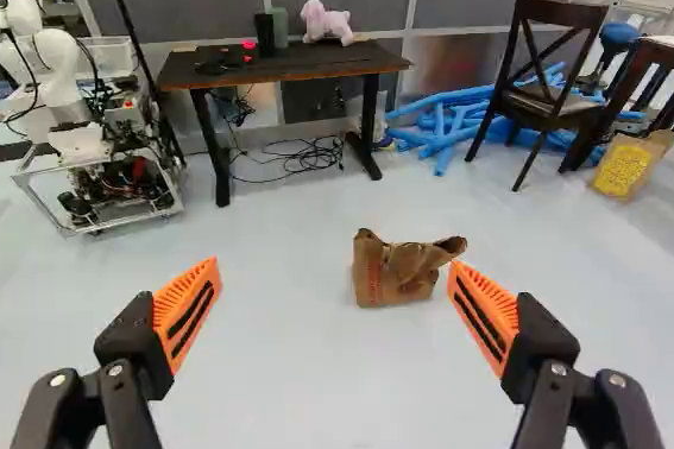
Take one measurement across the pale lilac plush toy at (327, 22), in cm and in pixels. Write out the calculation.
Real size ≈ 23.8 cm
Endpoints: (302, 20), (347, 24)
Size in the image = √((347 - 302)² + (24 - 20)²) = 45 px
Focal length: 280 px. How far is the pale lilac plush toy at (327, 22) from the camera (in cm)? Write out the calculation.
Depth = focal length × real size / size in the image = 280 × 23.8 / 45 = 148.1 cm
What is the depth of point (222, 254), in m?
1.264
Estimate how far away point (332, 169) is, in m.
1.787
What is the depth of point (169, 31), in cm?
146.5
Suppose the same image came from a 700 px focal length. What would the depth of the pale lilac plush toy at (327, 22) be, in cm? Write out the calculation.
Depth = focal length × real size / size in the image = 700 × 23.8 / 45 = 370.2 cm
